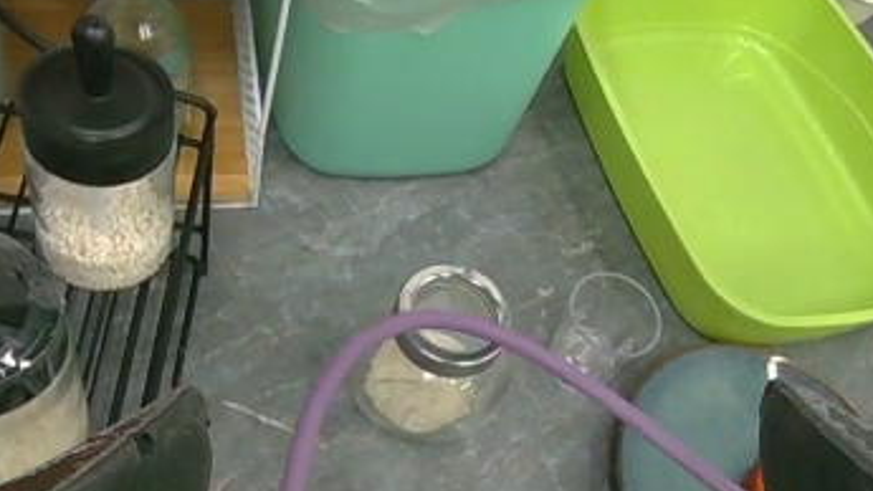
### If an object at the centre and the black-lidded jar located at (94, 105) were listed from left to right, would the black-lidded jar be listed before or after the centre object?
before

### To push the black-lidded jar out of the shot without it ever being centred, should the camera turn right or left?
right

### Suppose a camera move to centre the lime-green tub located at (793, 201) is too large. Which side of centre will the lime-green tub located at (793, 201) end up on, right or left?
left

